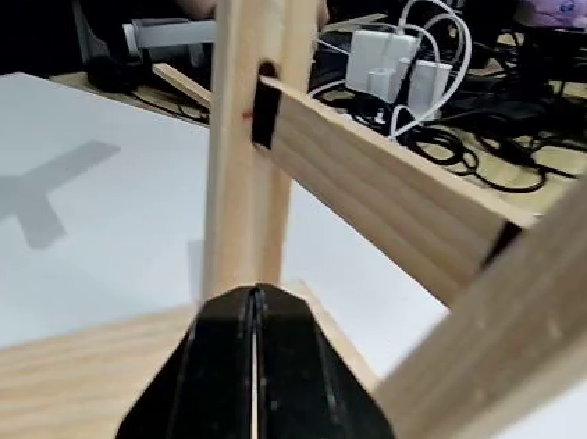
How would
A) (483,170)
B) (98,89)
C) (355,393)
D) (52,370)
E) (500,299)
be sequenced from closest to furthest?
(355,393) → (500,299) → (52,370) → (483,170) → (98,89)

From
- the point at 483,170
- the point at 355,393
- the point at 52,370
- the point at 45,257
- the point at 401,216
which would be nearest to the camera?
the point at 355,393

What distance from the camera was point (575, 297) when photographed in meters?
0.081

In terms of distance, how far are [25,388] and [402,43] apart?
543mm

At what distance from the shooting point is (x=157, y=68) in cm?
62.1

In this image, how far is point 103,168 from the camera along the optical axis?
1.354 ft

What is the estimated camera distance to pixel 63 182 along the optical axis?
0.380m

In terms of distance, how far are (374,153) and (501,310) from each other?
6.0 centimetres

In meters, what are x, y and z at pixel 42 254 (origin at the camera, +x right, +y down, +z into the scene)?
(-0.180, 0.025, 0.287)

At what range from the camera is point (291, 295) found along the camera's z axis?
90 millimetres

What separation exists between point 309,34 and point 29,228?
10.28 inches

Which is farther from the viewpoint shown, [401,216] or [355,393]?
[401,216]

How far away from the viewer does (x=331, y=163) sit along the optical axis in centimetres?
14.8

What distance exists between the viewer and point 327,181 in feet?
0.495

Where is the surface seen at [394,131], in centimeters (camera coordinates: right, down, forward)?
(10.7, -9.3, 48.3)

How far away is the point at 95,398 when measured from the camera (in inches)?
6.51

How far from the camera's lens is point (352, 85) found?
1.968ft

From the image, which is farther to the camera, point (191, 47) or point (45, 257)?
point (191, 47)

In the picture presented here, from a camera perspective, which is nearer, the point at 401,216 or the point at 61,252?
the point at 401,216

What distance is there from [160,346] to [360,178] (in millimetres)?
126

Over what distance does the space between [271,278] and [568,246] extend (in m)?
0.141

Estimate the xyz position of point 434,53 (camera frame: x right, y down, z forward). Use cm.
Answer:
(16.8, -19.8, 55.9)

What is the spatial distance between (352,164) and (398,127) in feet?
1.233
